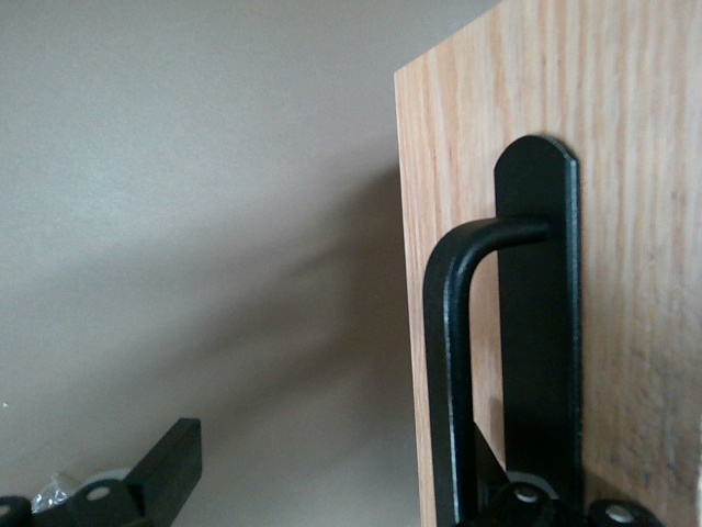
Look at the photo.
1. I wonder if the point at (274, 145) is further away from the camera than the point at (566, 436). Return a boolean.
True
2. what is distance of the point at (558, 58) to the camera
About 113mm.
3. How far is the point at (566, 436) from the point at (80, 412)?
About 322mm.
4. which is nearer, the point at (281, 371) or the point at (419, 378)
The point at (419, 378).
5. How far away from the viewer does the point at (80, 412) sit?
About 305mm.
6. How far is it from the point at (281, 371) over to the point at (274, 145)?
About 182mm.
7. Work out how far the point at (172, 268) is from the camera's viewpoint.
About 312mm.
